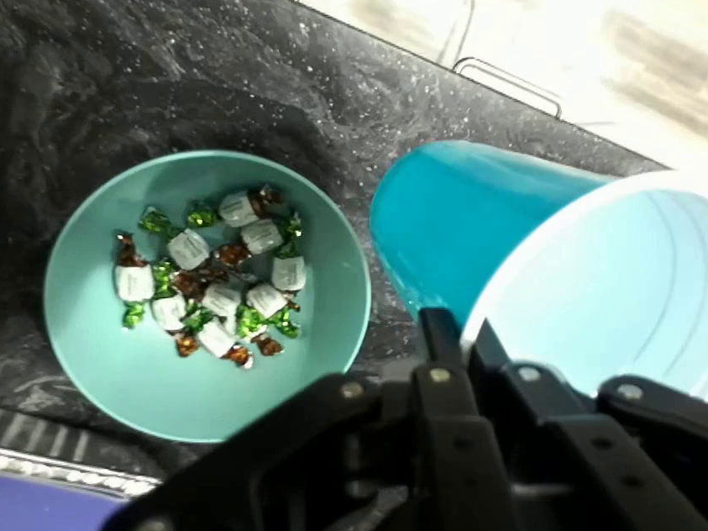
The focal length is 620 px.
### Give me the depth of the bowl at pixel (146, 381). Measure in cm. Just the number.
36.8

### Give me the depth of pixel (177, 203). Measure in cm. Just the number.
36.2

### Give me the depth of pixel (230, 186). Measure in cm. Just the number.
35.9

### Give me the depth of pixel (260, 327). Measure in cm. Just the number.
38.6

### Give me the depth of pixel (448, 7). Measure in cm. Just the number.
36.8

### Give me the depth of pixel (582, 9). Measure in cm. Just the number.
38.4

